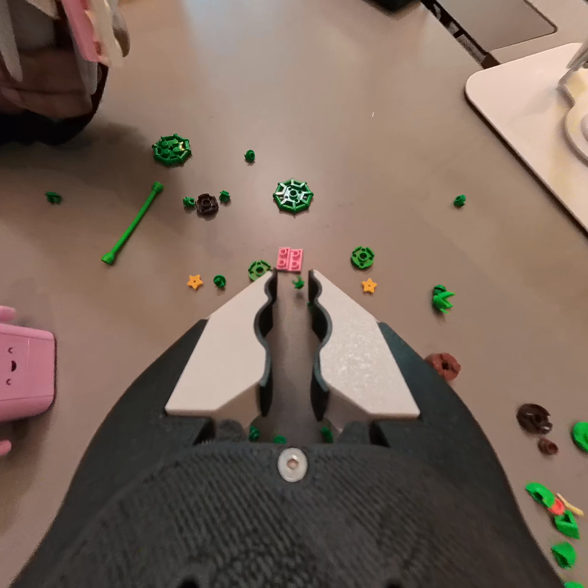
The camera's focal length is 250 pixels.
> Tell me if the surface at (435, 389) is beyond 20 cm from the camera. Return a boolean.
false
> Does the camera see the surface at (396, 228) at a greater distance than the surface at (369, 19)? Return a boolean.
false
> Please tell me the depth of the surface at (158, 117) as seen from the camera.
20.8 cm
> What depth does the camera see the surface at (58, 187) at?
18.4 cm
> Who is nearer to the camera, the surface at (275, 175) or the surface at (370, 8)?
the surface at (275, 175)
